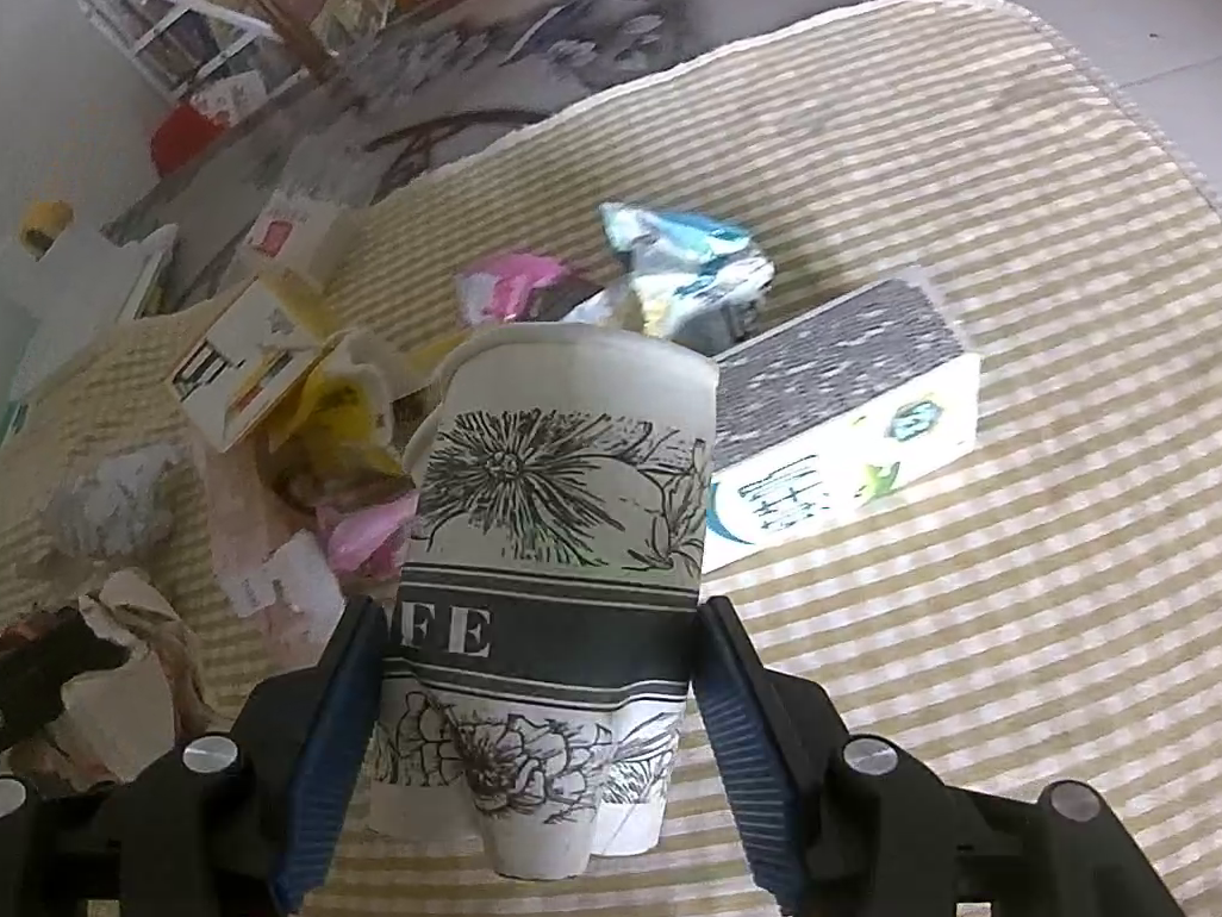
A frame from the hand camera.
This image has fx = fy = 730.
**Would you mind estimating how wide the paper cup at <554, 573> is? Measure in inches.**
1.8 in wide.

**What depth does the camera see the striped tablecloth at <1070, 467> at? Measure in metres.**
0.181 m from the camera.

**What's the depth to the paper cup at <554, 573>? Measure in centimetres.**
9.9 cm or so.

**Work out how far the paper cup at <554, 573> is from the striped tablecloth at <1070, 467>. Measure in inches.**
roughly 7.1 in

